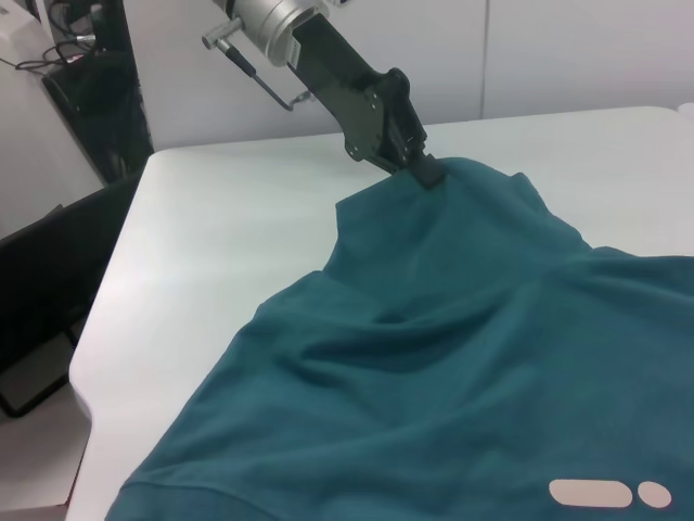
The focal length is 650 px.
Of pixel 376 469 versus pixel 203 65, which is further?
pixel 203 65

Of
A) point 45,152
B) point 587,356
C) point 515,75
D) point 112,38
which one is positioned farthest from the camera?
point 45,152

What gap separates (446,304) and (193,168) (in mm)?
368

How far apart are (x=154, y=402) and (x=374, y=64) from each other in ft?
1.766

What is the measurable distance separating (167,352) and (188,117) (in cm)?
42.3

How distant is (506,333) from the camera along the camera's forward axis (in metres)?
0.367

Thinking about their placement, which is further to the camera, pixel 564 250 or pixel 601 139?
pixel 601 139

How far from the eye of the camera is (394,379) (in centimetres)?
34.2

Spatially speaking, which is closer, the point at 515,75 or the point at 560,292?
the point at 560,292

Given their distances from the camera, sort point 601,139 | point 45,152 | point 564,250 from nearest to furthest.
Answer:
1. point 564,250
2. point 601,139
3. point 45,152

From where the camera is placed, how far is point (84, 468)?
31.9 cm

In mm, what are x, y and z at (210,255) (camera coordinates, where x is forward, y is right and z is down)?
(503, -109, -6)

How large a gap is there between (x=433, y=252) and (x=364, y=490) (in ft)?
0.625

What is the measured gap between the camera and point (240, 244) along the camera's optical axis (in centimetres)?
51.7

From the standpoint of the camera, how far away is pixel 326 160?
66.8cm

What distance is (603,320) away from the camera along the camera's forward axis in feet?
1.213

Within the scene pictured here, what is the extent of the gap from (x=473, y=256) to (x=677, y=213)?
8.10 inches

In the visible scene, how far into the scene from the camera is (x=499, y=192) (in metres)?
0.450

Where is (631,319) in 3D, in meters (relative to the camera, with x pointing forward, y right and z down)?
(0.368, 0.155, 0.032)

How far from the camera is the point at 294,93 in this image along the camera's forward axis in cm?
78.5

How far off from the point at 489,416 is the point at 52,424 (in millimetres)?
481

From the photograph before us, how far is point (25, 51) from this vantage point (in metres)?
1.549

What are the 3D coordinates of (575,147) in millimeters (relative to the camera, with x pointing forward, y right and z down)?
(662, 222, -116)
